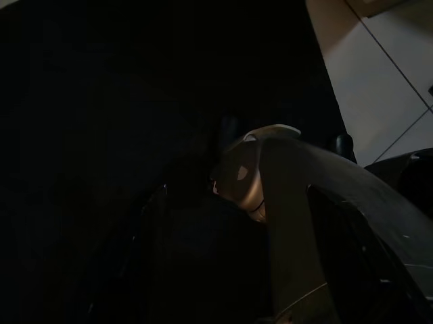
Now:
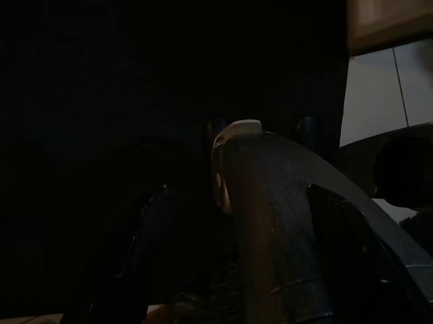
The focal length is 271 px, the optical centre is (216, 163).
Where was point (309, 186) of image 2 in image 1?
on the gripper
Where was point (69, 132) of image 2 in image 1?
[104, 232]
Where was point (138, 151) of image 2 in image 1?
[164, 226]
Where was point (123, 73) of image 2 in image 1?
[125, 170]
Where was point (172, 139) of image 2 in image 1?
[188, 205]
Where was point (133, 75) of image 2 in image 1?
[134, 168]
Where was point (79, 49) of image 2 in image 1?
[84, 166]
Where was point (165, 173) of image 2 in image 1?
[193, 234]
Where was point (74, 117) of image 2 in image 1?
[102, 220]
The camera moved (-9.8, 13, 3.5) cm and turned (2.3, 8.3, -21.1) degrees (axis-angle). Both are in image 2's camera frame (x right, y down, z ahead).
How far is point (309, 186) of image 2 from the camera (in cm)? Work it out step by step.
Match in image 1: it moves with the camera, so can't triangulate
Depth by eye ~ 10.9 cm
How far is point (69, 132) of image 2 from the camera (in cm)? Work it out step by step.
Match in image 1: (104, 232)
Lens distortion: small
Without the rotation = (104, 232) rotated by (-2.3, -8.3, 21.1) degrees = (33, 193)
Disparity in y = 193 - 132 = 61 px
Pixels from centre = 193 - 163 = 30 px
Depth = (focal length * move down - pixels from centre * move ahead) / disparity = (271 * 13 - 30 * 3.5) / 61 = (3523 - 105) / 61 = 3418 / 61 = 56.0 cm
